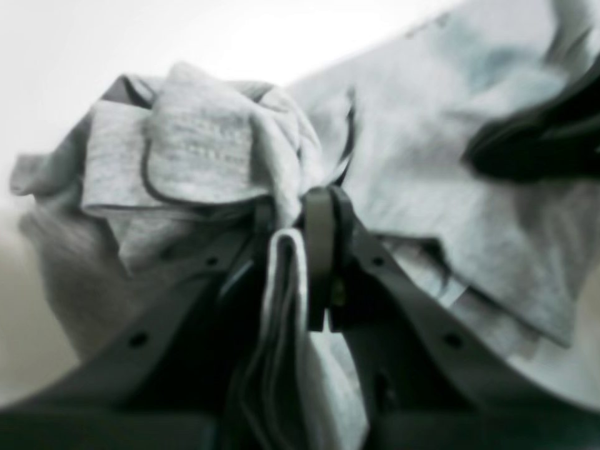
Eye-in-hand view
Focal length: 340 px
the t-shirt at (206, 137) distance from pixel (267, 159): 0.9 inches
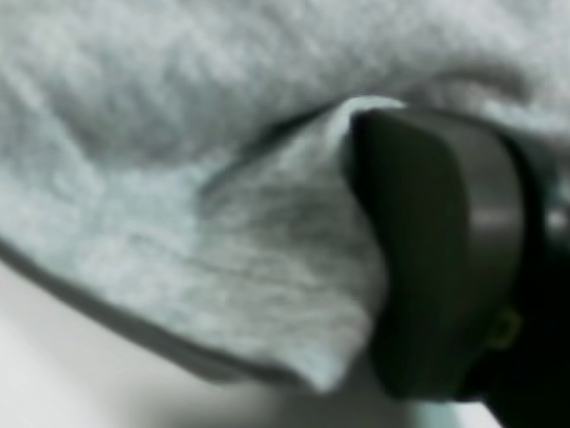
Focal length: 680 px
pixel (396, 123) distance from pixel (98, 214): 1.9 inches
